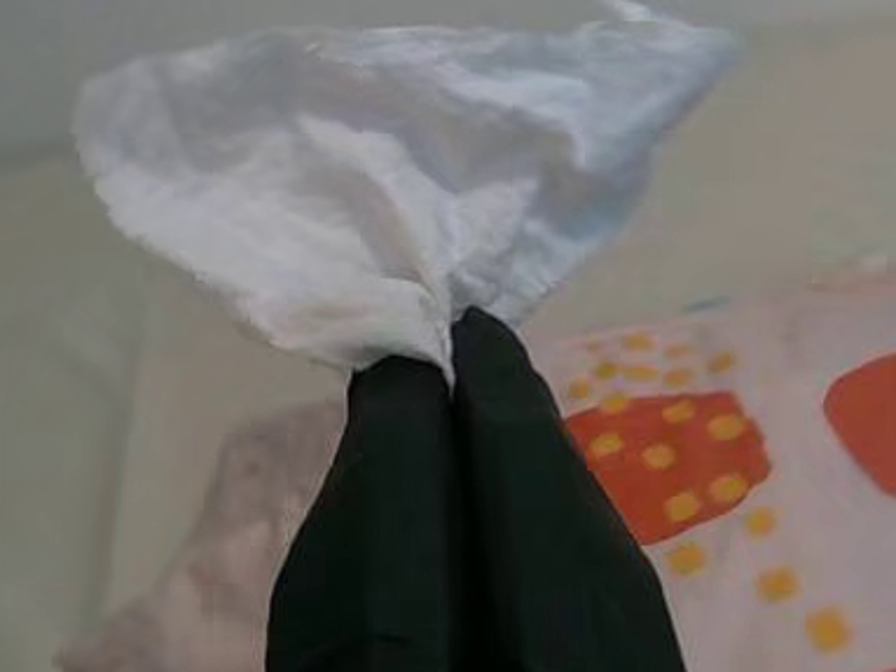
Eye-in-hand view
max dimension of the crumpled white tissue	67 mm
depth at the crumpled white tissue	113 mm
